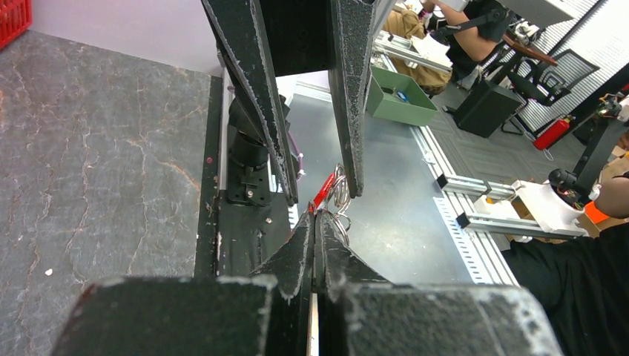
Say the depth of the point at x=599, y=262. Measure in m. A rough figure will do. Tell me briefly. Relative to the camera, the point at x=599, y=262 sits at a depth of 0.8m.
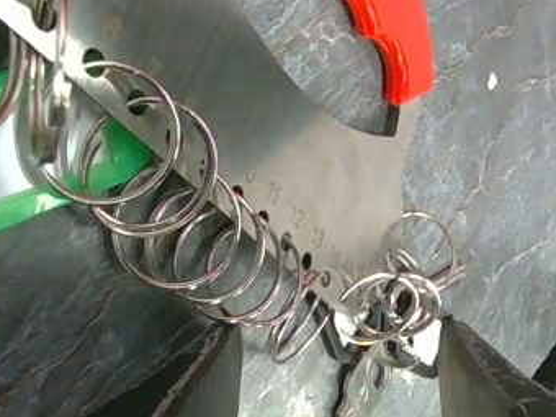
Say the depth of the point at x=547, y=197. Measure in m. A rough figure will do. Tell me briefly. Relative to the camera, the point at x=547, y=197 sits at a depth of 0.3m.
